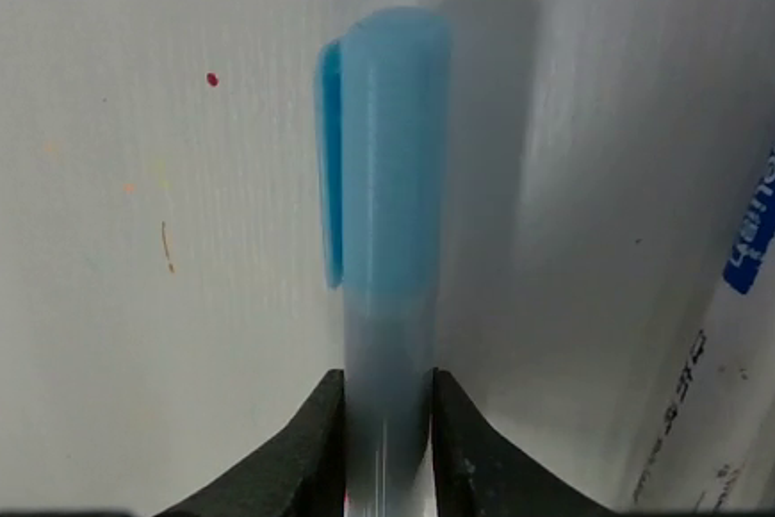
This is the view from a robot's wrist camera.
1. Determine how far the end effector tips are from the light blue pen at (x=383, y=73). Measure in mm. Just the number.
71
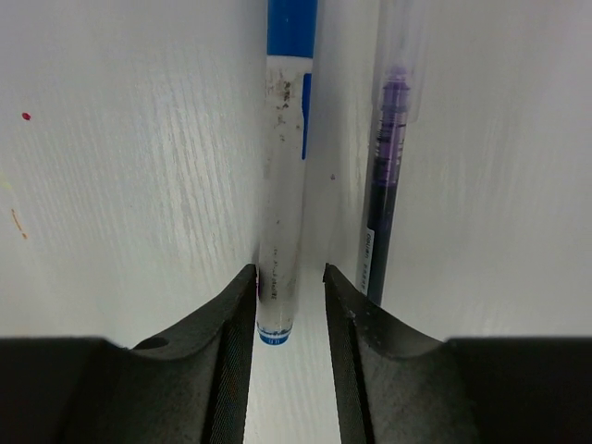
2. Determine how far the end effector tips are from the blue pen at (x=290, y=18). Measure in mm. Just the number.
92
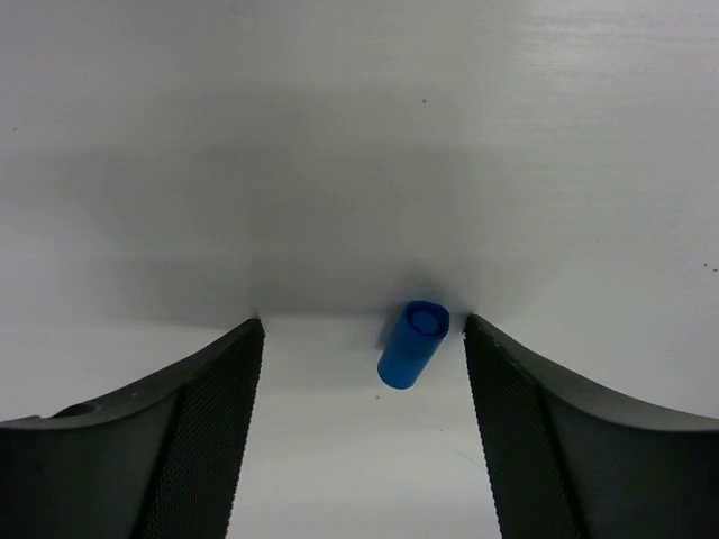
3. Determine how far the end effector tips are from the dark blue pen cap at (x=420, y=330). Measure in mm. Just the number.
23
